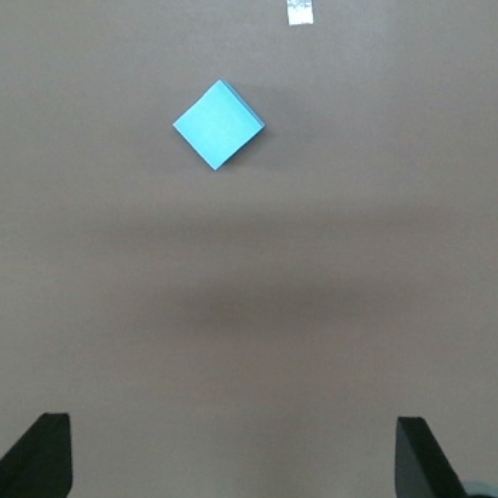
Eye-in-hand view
how far r the fingers from the small sky-blue matte foam cube
=> Distance is 386 millimetres.
